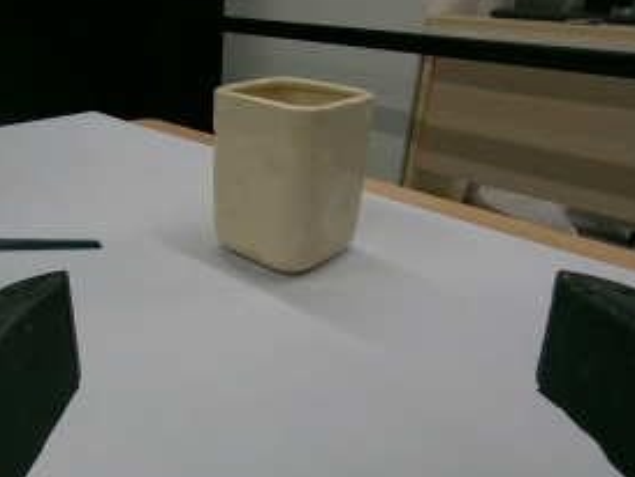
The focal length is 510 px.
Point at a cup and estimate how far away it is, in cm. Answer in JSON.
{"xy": [290, 121], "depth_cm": 27.2}
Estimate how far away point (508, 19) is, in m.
1.292
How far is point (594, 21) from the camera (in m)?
1.226
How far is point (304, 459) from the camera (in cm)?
19.6
